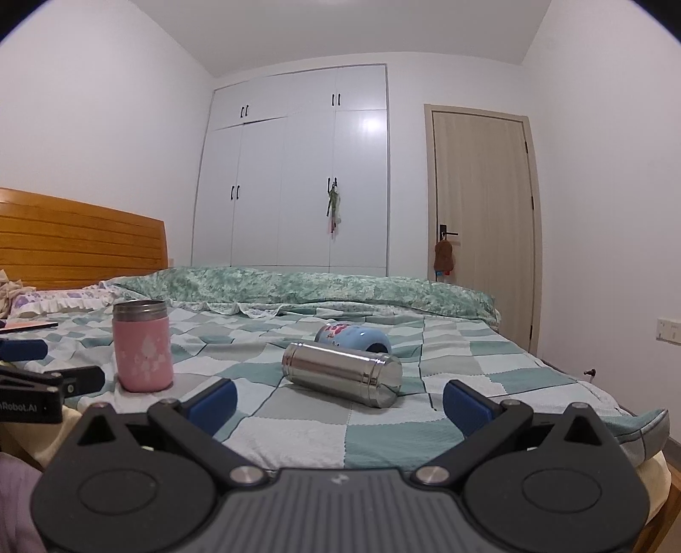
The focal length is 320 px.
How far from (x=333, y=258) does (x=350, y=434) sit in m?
2.20

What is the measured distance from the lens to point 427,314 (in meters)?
1.10

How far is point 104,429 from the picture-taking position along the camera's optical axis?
68 millimetres

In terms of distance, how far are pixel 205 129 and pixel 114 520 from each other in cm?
331.3

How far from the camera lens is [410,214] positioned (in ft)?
7.48

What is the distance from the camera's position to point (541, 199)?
208.4 cm

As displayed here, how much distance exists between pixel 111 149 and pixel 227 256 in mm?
1355

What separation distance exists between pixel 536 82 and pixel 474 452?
3.00 meters

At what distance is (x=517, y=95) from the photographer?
6.605 feet

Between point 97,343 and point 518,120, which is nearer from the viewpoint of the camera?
point 97,343

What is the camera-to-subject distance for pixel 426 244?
2277 millimetres

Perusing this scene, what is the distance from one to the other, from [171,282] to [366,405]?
1392 mm

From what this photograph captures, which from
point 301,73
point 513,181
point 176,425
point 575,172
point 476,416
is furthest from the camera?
point 301,73

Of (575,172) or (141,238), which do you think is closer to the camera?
(575,172)

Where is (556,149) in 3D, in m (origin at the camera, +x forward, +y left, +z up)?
(1.726, -1.587, 1.164)

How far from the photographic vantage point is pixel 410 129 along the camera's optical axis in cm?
222.7

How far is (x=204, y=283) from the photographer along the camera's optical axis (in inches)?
54.91

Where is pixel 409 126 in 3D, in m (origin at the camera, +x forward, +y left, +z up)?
(2.225, -0.544, 1.467)

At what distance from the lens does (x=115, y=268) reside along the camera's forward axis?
163.3cm

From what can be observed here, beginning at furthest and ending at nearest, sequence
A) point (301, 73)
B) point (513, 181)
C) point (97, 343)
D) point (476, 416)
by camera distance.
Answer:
1. point (301, 73)
2. point (513, 181)
3. point (97, 343)
4. point (476, 416)

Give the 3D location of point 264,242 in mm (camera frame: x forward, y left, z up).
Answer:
(2490, 627, 528)

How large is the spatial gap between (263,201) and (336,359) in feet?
7.81
